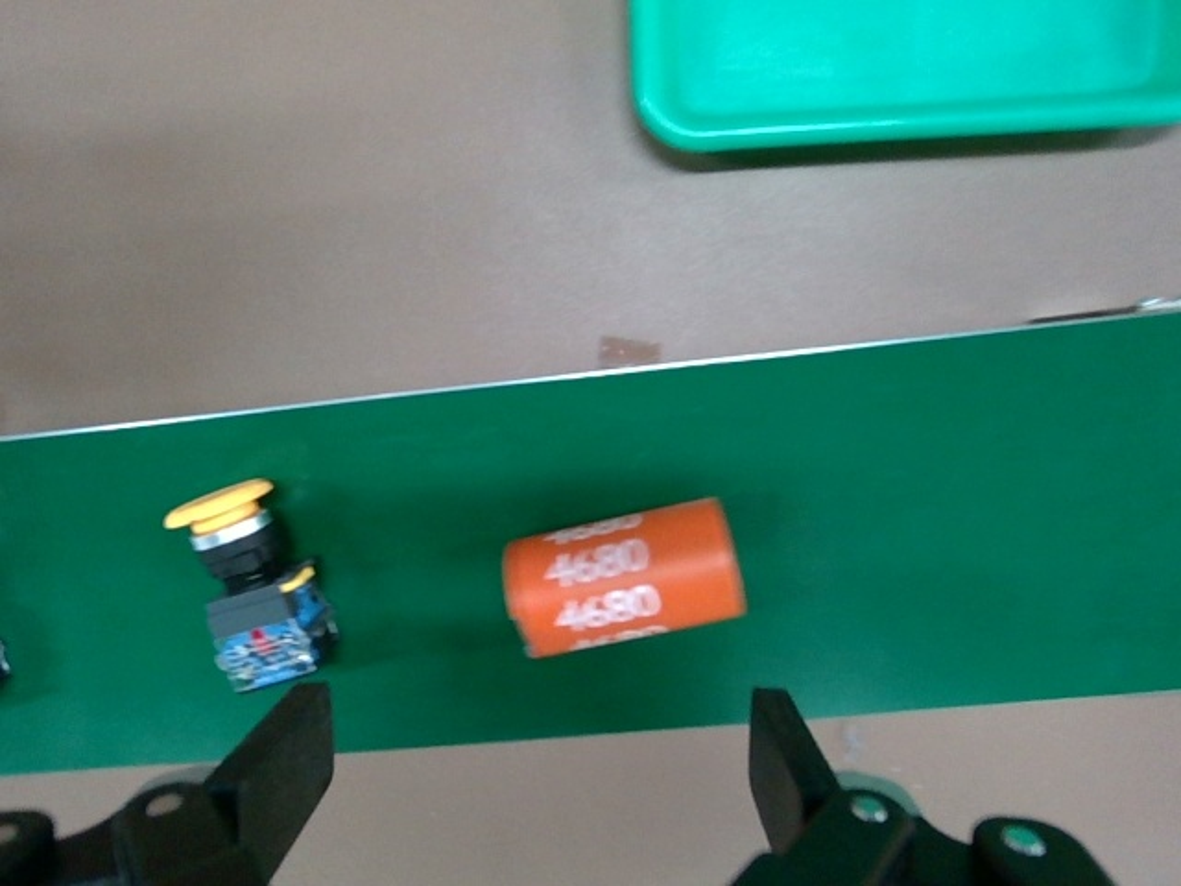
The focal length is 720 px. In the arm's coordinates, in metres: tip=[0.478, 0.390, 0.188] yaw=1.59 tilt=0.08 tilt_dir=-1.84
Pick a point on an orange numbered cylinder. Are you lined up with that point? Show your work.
Orange numbered cylinder: pixel (624, 573)
Spot straight below the gripper: (573, 620)
Gap right in the image: about 0.016 m
Gap up in the image: about 0.015 m
Image right, in the arm's axes = (cos(yaw), sin(yaw)) = (cos(1.59), sin(1.59)) = (-0.019, 1.000)
Image up, in the arm's axes = (-sin(yaw), cos(yaw)) = (-1.000, -0.019)
Move = gap right * image right + gap up * image up = 0.016 * (-0.019, 1.000) + 0.015 * (-1.000, -0.019) = (-0.015, 0.016) m
New position = tip + move = (0.478, 0.390) + (-0.015, 0.016) = (0.463, 0.406) m
Distance to move = sqrt((-0.015)^2 + 0.016^2) = 0.022 m
Lined up (within 0.02 m)? 0.022 >= 0.02, so no
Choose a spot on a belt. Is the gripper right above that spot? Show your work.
Belt: pixel (925, 480)
Spot straight below the gripper: (573, 620)
Gap right in the image: about 0.131 m
Gap up in the image: about 0.033 m
Image right, in the arm's axes = (cos(yaw), sin(yaw)) = (cos(1.59), sin(1.59)) = (-0.019, 1.000)
Image up, in the arm's axes = (-sin(yaw), cos(yaw)) = (-1.000, -0.019)
Move = gap right * image right + gap up * image up = 0.131 * (-0.019, 1.000) + 0.033 * (-1.000, -0.019) = (-0.035, 0.130) m
New position = tip + move = (0.478, 0.390) + (-0.035, 0.130) = (0.443, 0.520) m
Distance to move = sqrt((-0.035)^2 + 0.130^2) = 0.135 m
Lined up (within 0.02 m)? 0.135 >= 0.02, so no
